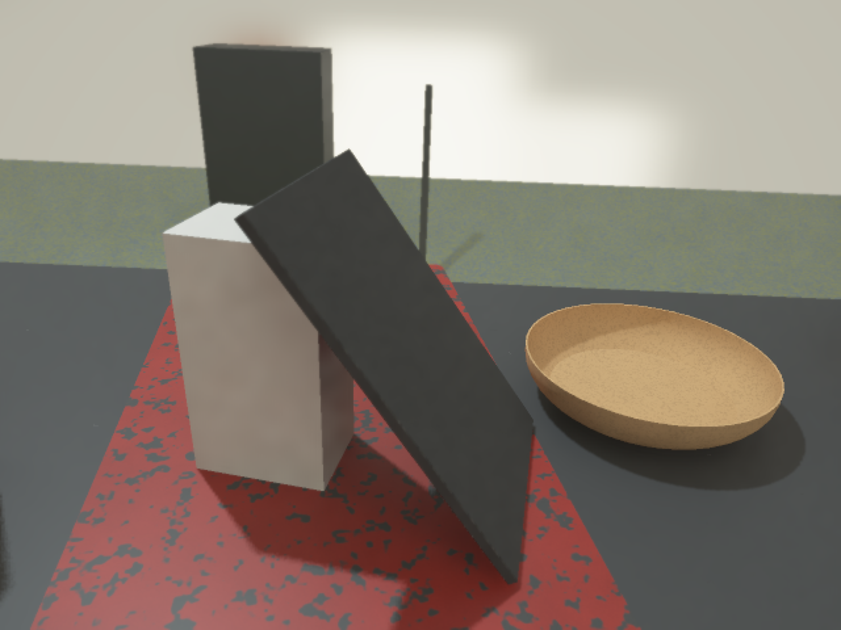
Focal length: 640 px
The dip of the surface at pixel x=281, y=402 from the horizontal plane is 90 degrees.
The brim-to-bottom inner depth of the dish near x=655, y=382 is 2.5 cm.
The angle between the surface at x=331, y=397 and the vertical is 0 degrees.
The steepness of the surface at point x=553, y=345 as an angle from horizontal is 45 degrees.
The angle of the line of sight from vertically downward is 64 degrees.
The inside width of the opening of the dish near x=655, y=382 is 13.3 cm.
